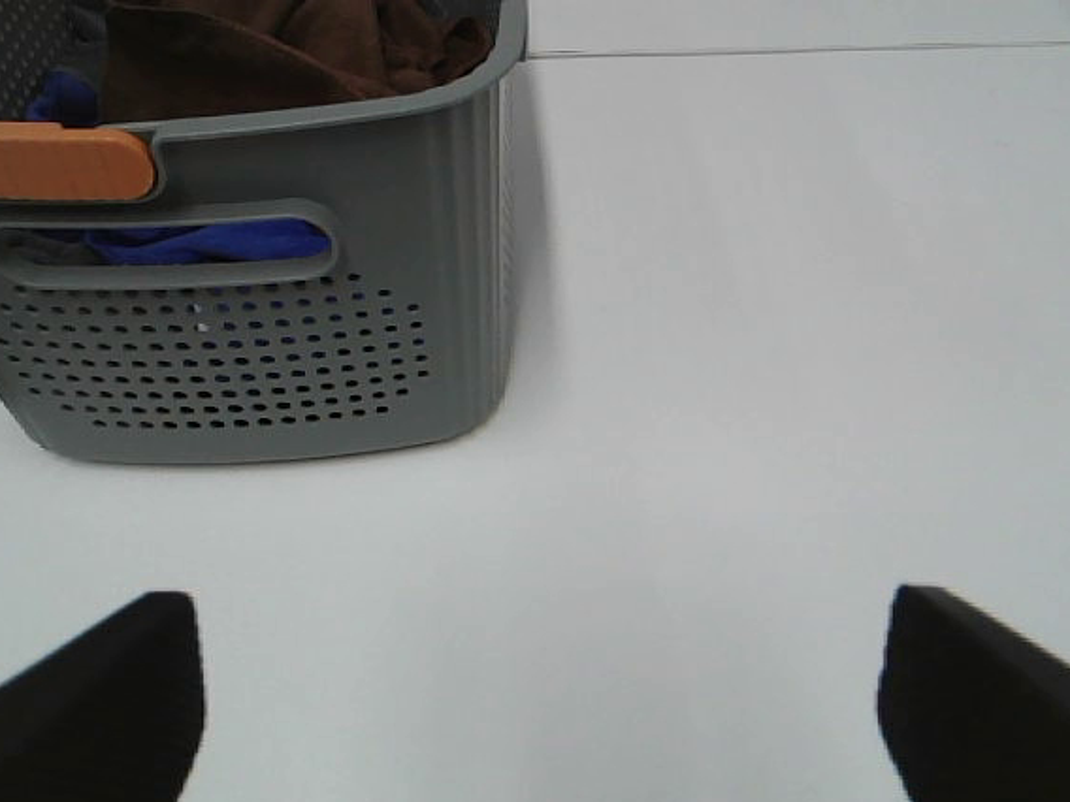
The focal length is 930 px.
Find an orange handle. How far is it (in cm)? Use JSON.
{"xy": [38, 164], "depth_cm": 29.0}
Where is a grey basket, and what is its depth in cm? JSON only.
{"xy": [247, 375], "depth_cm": 38.7}
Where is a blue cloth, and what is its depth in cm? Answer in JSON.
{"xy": [189, 241], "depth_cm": 33.0}
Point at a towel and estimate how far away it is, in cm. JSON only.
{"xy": [266, 48], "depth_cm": 44.7}
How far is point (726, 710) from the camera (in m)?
0.362
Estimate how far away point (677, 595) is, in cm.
39.4
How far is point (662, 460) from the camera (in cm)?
44.0
